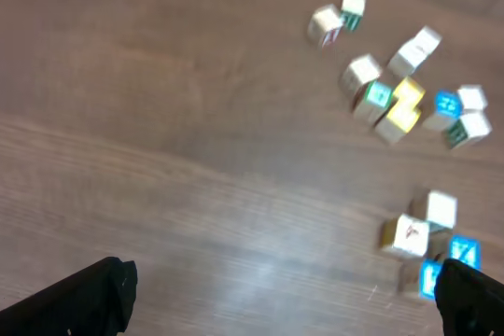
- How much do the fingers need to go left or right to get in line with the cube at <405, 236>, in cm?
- right 12.4 centimetres
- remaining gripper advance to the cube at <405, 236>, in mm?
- 158 millimetres
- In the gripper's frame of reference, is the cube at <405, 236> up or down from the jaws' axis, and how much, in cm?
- down 11.1 centimetres
